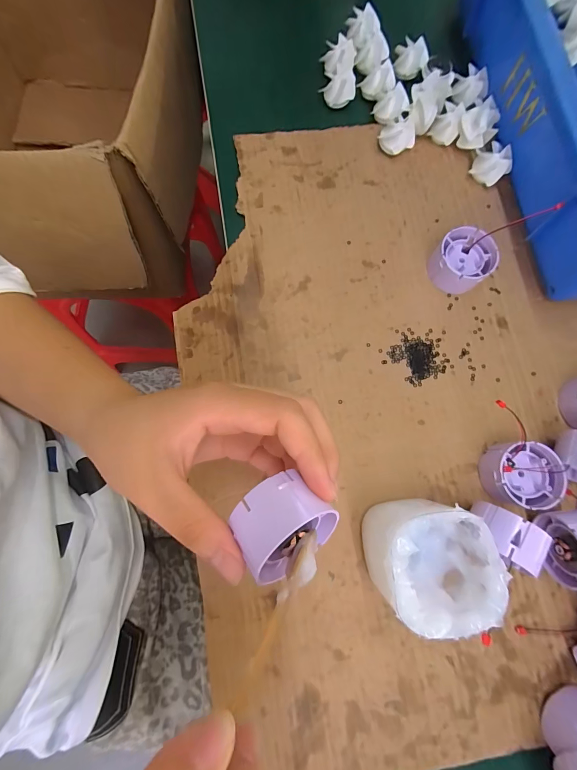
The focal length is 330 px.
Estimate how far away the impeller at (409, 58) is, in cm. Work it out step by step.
Endpoints: (406, 36), (406, 80)
True span ≈ 4.3 cm
Span in the image = 80 − 36 = 44 px
Depth = focal length × true span / span in the image = 330 × 4.3 / 44 = 32.2 cm
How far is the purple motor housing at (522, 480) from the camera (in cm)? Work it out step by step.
Endpoints: (478, 476), (567, 476)
True span ≈ 6.5 cm
Span in the image = 567 − 478 = 89 px
Depth = focal length × true span / span in the image = 330 × 6.5 / 89 = 24.1 cm
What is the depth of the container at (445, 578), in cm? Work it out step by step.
Endpoints: (368, 572), (509, 572)
True span ≈ 8.9 cm
Span in the image = 509 − 368 = 141 px
Depth = focal length × true span / span in the image = 330 × 8.9 / 141 = 20.8 cm
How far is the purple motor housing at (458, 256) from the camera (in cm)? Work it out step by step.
Endpoints: (431, 282), (492, 237)
True span ≈ 6.3 cm
Span in the image = √((492 − 431)² + (282 − 237)²) = 76 px
Depth = focal length × true span / span in the image = 330 × 6.3 / 76 = 27.4 cm
